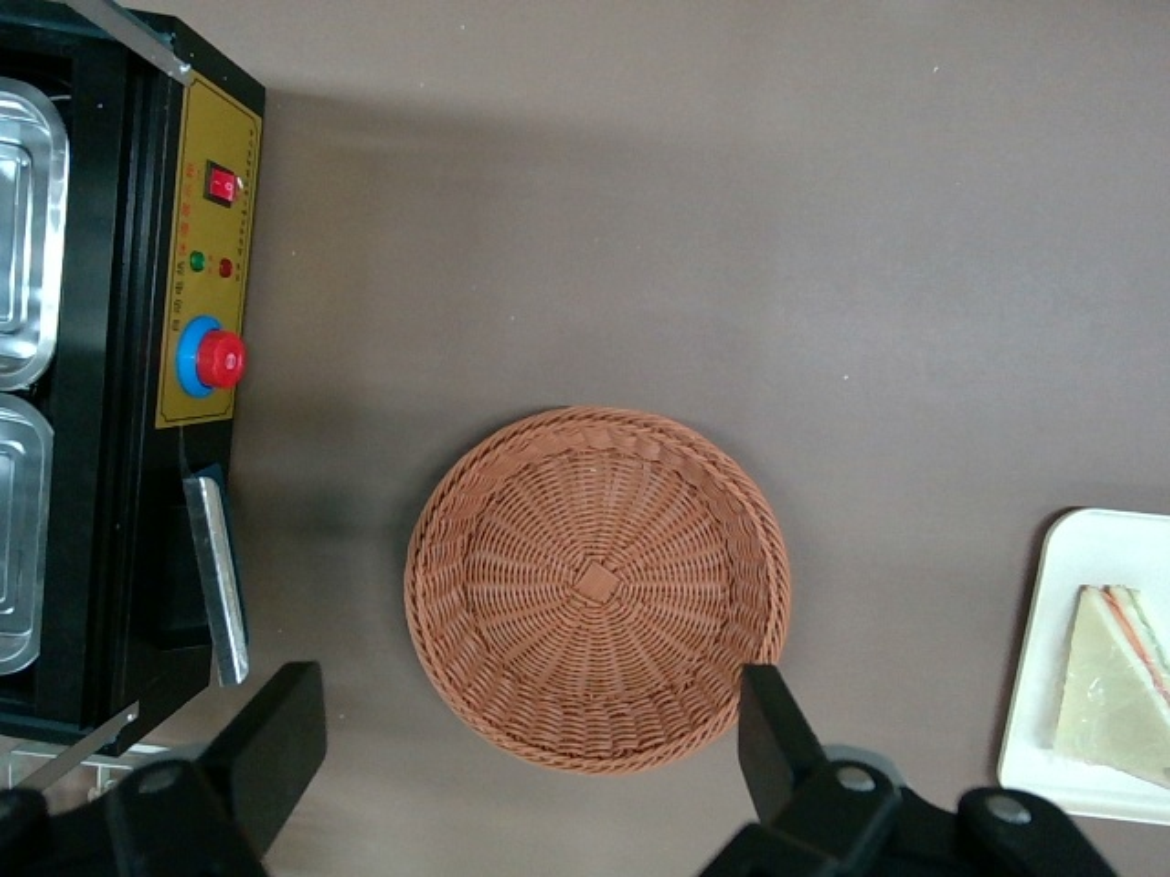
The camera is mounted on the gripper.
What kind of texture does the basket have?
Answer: Woven wicker
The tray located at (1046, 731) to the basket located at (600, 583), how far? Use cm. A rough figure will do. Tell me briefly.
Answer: Looks like 40 cm.
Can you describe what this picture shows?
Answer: A round brown basket sits on a grey-brown surface between a black machine with a gold control panel and a white plate holding a sandwich, with black gripper fingers at the bottom.
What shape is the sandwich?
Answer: Triangular wedge
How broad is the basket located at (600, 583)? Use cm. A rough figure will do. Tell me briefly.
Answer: About 29 cm across.
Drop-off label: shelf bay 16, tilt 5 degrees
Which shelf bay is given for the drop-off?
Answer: Bay 16
